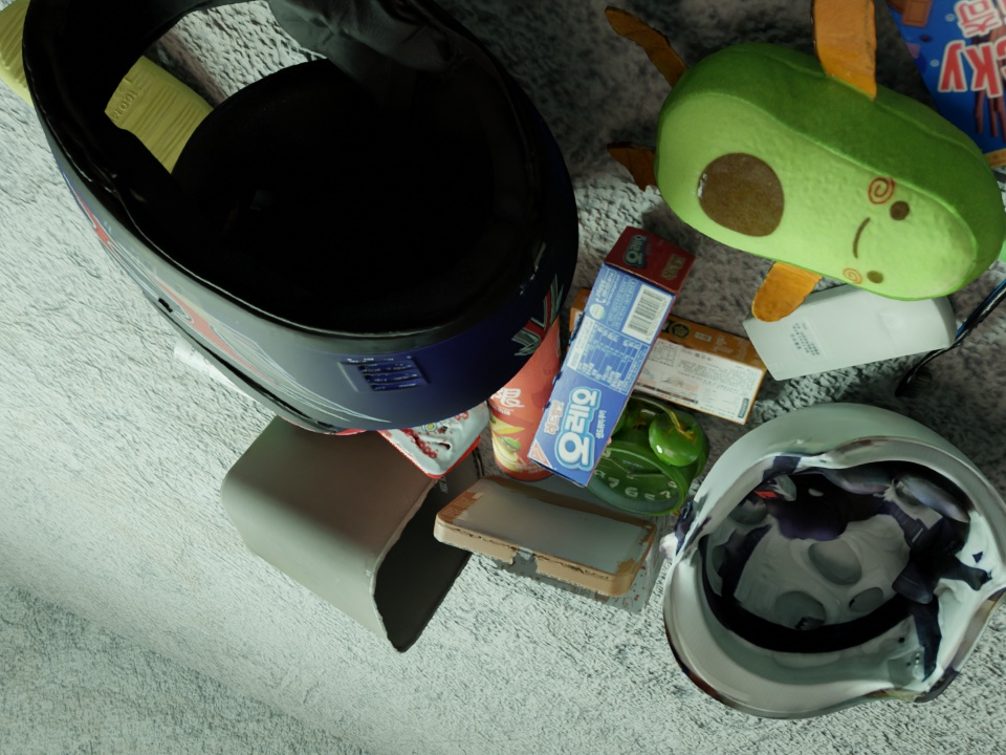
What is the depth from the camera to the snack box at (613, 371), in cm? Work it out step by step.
Edges: (660, 238), (550, 471)
Physical size across the view ≈ 19.0 cm
Size in the image = √((660 - 550)² + (471 - 238)²) = 258 px
Focal length ≈ 960 px
Depth = focal length · physical size / size in the image = 960 · 19.0 / 258 = 70.7 cm
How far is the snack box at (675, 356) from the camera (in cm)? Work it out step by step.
Edges: (569, 322), (760, 385)
Physical size across the view ≈ 15.7 cm
Size in the image = √((760 - 569)² + (385 - 322)²) = 201 px
Depth = focal length · physical size / size in the image = 960 · 15.7 / 201 = 75.0 cm
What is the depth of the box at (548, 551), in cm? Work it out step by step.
Edges: (440, 510), (656, 581)
Physical size across the view ≈ 21.8 cm
Size in the image = √((656 - 440)² + (581 - 510)²) = 227 px
Depth = focal length · physical size / size in the image = 960 · 21.8 / 227 = 92.2 cm
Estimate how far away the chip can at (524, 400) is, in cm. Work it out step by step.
Edges: (556, 319), (540, 480)
Physical size across the view ≈ 13.6 cm
Size in the image = √((556 - 540)² + (480 - 319)²) = 162 px
Depth = focal length · physical size / size in the image = 960 · 13.6 / 162 = 80.6 cm
